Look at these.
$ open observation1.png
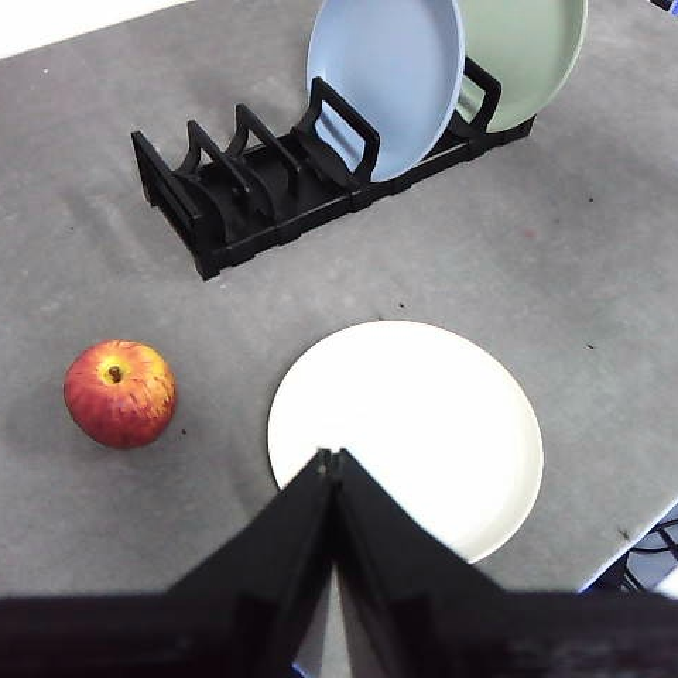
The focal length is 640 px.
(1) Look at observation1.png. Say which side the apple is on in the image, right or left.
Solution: Left
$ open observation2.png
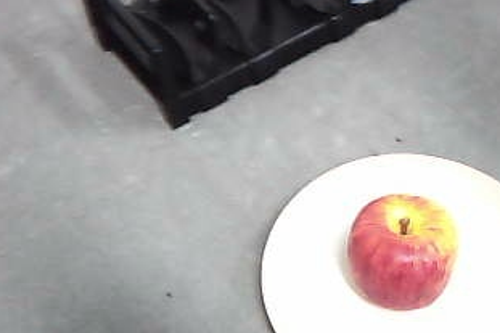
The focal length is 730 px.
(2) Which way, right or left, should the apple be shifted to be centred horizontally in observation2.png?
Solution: Left
